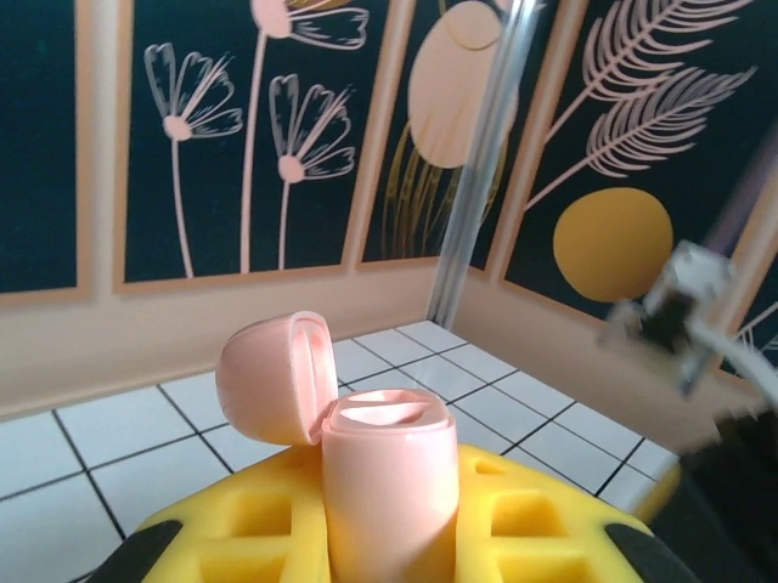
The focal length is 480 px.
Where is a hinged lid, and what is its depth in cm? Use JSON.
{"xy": [276, 379], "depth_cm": 7.3}
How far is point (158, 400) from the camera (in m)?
0.51
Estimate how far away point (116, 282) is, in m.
0.50
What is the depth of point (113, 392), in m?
0.53
